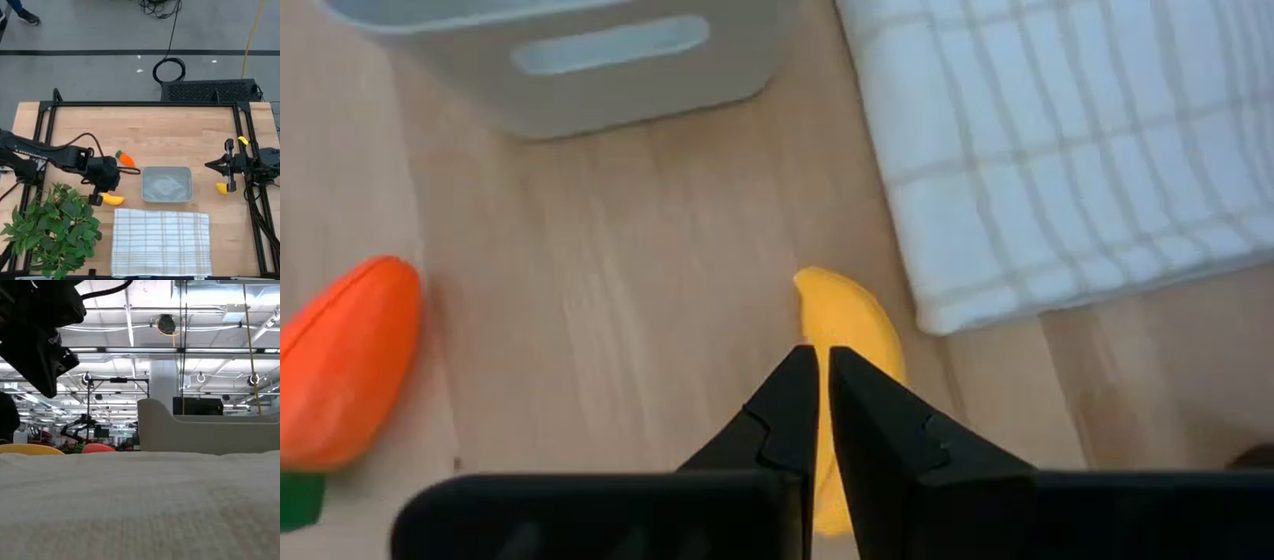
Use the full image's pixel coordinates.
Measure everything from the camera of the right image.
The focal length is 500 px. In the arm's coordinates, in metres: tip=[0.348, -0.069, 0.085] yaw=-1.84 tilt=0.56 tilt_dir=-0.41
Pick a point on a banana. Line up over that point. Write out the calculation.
Banana: pixel (853, 331)
Where the gripper would land: (787, 381)
Error right in the picture ≈ 0.021 m
Error up in the picture ≈ 0.017 m
Picture right, in the arm's axes = (cos(yaw), sin(yaw)) = (cos(-1.84), sin(-1.84)) = (-0.266, -0.964)
Picture up, in the arm's axes = (-sin(yaw), cos(yaw)) = (0.964, -0.266)
Move = error right × picture right + error up × picture up = 0.021 × (-0.266, -0.964) + 0.017 × (0.964, -0.266) = (0.011, -0.025) m
Goal = tip + move = (0.348, -0.069) + (0.011, -0.025) = (0.359, -0.094) m
Length of the move = √(0.011² + (-0.025)²) = 0.027 m
Already lined up (within 0.02 m)? 0.027 ≥ 0.02, so no
